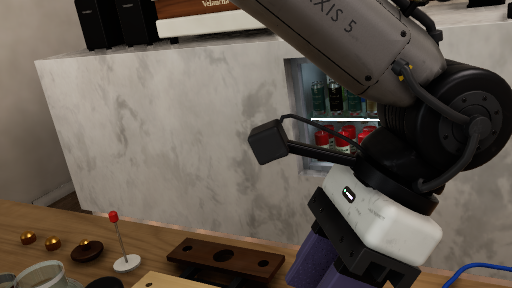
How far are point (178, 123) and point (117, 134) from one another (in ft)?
1.370

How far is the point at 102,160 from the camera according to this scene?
237.9 cm

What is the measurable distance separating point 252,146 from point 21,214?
0.877 m

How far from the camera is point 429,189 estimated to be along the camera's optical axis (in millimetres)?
297

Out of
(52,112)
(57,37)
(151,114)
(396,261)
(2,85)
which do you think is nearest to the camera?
(396,261)

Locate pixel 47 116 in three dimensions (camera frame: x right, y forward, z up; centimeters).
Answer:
(-141.5, 300.2, 18.7)

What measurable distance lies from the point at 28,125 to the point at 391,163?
119.25 inches

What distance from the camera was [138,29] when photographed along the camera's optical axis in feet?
7.079

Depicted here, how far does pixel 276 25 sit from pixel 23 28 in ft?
9.969

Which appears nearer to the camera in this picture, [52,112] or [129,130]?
[129,130]

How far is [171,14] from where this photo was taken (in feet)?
6.506

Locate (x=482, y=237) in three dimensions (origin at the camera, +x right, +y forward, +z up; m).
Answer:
(0.790, 1.543, -0.326)

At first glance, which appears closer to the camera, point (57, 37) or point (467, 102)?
point (467, 102)

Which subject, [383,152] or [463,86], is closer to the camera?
[463,86]

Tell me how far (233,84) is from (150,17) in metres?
0.668

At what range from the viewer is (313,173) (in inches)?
71.14

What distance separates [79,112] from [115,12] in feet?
1.823

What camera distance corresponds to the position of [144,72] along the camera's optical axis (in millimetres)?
2001

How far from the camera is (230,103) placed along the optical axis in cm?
184.0

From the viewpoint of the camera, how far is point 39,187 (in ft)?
9.748

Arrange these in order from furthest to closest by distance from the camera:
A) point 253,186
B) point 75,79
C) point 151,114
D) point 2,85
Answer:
1. point 2,85
2. point 75,79
3. point 151,114
4. point 253,186

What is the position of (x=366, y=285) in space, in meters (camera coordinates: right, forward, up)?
(0.082, 0.327, -0.105)

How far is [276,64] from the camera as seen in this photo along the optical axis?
167.2 cm
